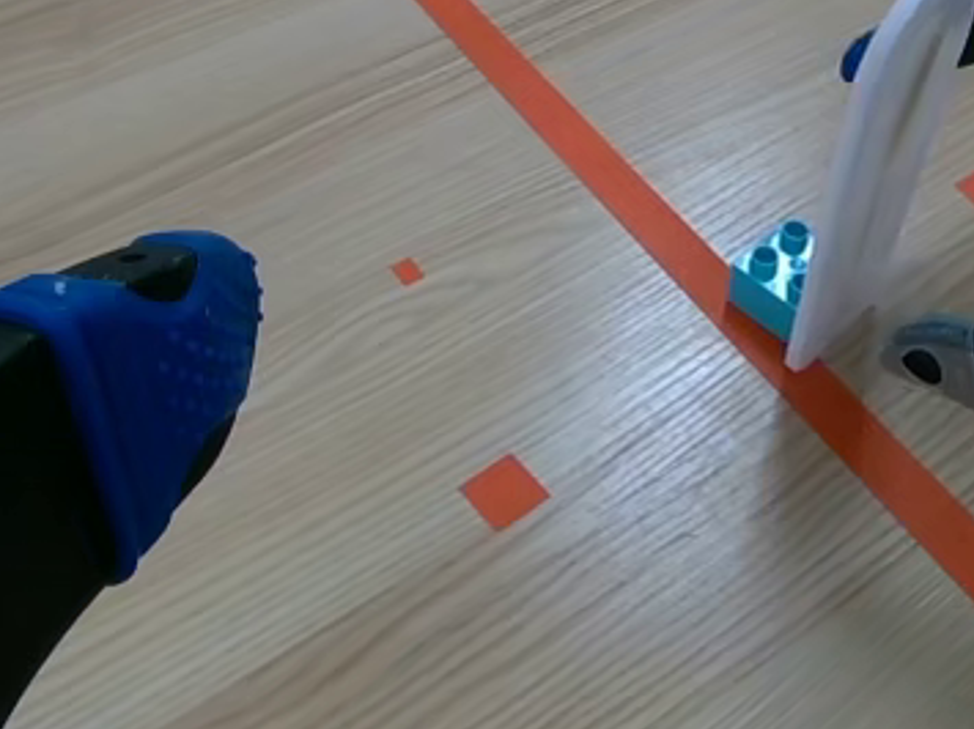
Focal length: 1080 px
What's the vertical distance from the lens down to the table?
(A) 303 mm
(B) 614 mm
A
